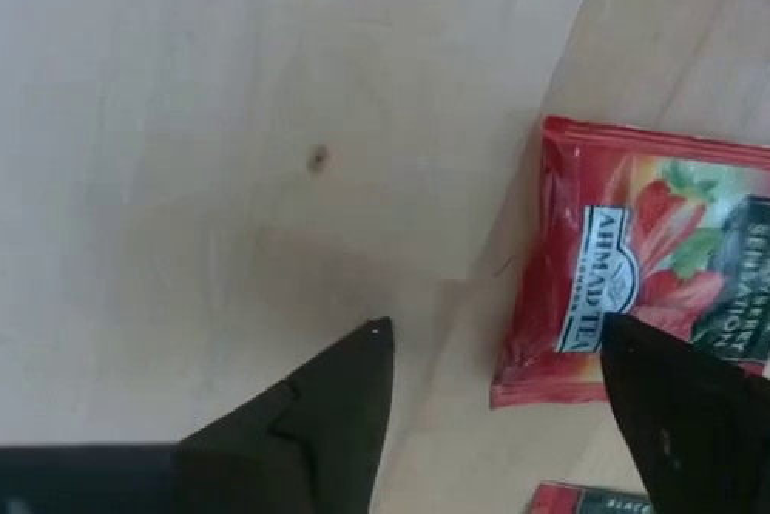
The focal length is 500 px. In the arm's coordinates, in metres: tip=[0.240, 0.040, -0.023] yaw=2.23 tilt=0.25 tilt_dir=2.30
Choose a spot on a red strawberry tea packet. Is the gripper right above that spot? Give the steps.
Red strawberry tea packet: pixel (682, 218)
Going straight down, the gripper lands at: (491, 328)
Offset right in the picture ≈ 0.031 m
Offset up in the picture ≈ 0.028 m
Picture right, in the arm's axes = (cos(yaw), sin(yaw)) = (cos(2.23), sin(2.23)) = (-0.612, 0.790)
Picture up, in the arm's axes = (-sin(yaw), cos(yaw)) = (-0.790, -0.612)
Move = offset right · picture right + offset up · picture up = 0.031 · (-0.612, 0.790) + 0.028 · (-0.790, -0.612) = (-0.041, 0.007) m
Target = tip + move = (0.240, 0.040) + (-0.041, 0.007) = (0.199, 0.047) m
Length of the move = √((-0.041)² + 0.007²) = 0.042 m
Lined up (within 0.02 m)? 0.042 ≥ 0.02, so no
